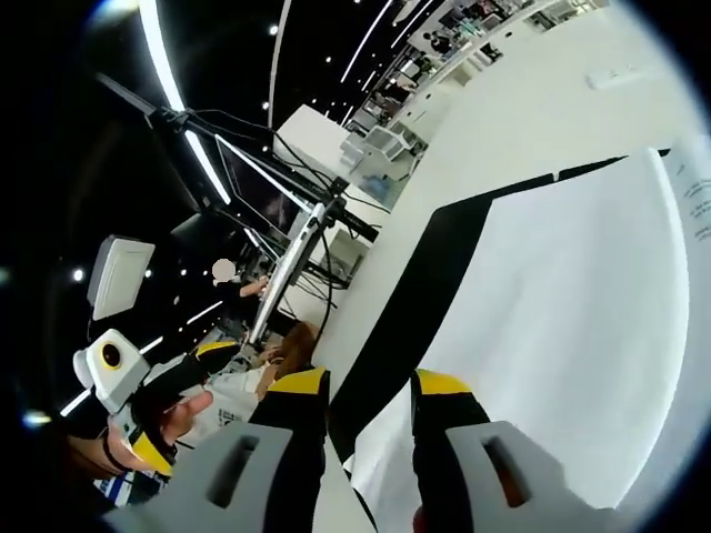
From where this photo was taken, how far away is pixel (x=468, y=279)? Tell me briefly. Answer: Seen from the camera, pixel (x=468, y=279) lies at a depth of 18.4 centimetres.
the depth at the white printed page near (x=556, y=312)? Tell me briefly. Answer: The distance from the camera to the white printed page near (x=556, y=312) is 9.8 centimetres.
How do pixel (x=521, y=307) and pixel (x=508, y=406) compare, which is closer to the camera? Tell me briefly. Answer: Looking at pixel (x=521, y=307) and pixel (x=508, y=406), the camera sits closer to pixel (x=508, y=406).
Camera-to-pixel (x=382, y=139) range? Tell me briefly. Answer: In this image, the depth of pixel (x=382, y=139) is roughly 280.9 centimetres.
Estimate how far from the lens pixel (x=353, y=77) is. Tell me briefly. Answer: The camera sees pixel (x=353, y=77) at a depth of 388.4 centimetres.
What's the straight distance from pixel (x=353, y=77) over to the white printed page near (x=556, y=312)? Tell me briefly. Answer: Pixel (x=353, y=77) and the white printed page near (x=556, y=312) are 576.1 centimetres apart.
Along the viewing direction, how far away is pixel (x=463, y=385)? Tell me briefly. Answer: Relative to the camera, pixel (x=463, y=385) sits at a depth of 8.9 centimetres.
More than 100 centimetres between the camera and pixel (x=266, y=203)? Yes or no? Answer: No
